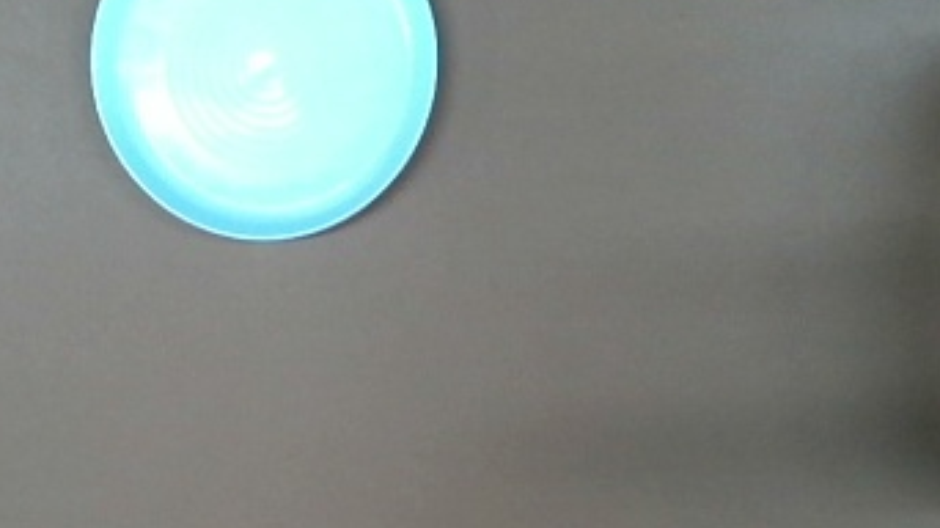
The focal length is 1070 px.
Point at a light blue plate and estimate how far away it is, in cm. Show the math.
Position in the image: (262, 53)
Opposite edges: (92, 59), (435, 59)
Size in pixels = 435 − 92 = 343 px
True size ≈ 18.3 cm
Depth = focal length × true size ÷ size in pixels = 1070 × 18.3 ÷ 343 = 57.1 cm
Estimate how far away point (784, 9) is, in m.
0.551
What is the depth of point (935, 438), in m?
0.584
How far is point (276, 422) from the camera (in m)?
0.614
